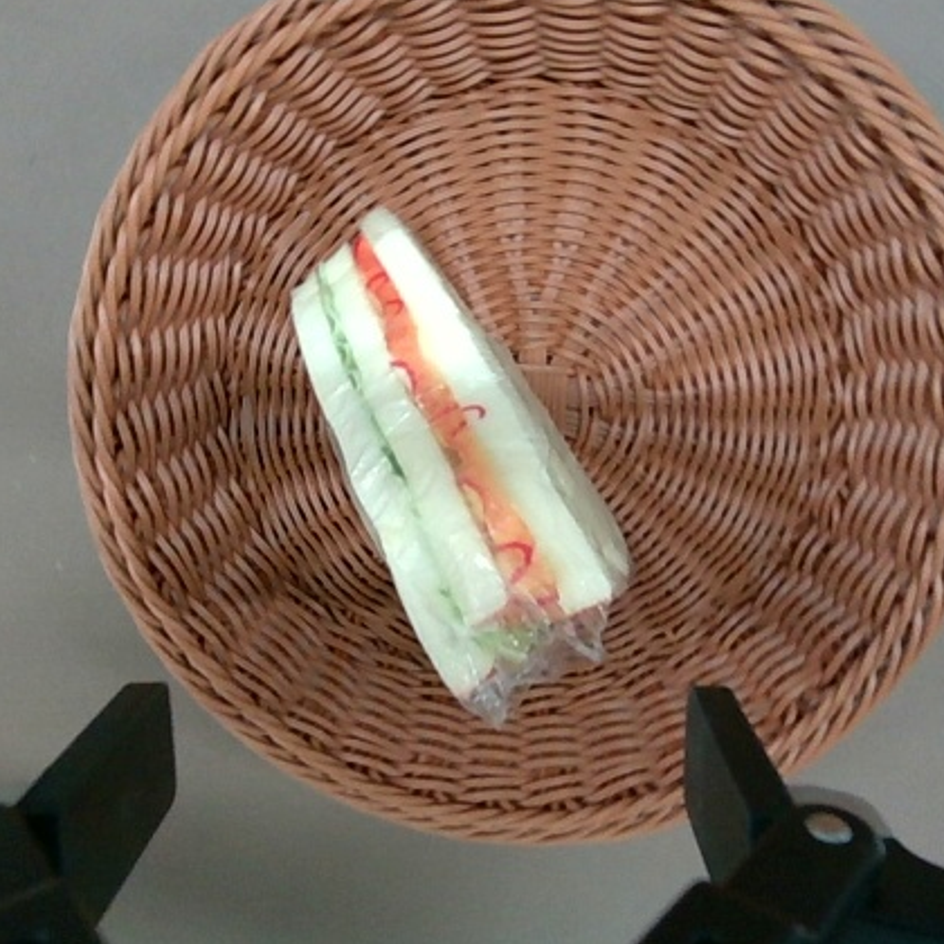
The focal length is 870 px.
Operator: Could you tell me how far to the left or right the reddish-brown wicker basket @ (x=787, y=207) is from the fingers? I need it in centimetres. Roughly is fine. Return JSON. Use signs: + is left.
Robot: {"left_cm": -11}
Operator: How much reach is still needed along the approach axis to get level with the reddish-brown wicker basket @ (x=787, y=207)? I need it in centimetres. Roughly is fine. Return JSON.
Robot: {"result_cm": 15}
